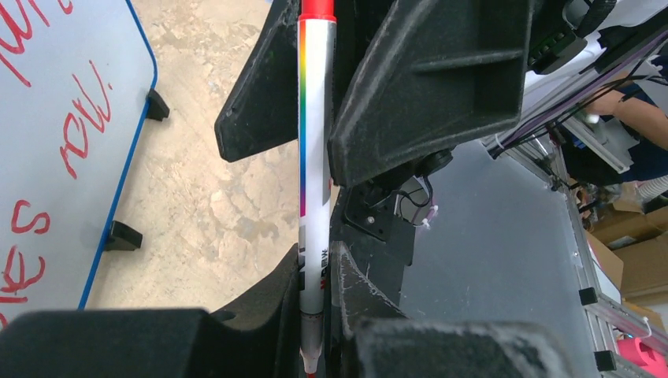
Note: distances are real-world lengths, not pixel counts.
Query: Give an estimate of the distance between point (110,46) and point (142,243).
Result: 16.7 cm
Query: Give a pixel on the marker, and its distance along the optical axis in cm. If it isn't there, say 'can't see it'.
Result: (317,142), 9.7 cm
Query: What is the depth value of point (473,292)?
Result: 48.1 cm
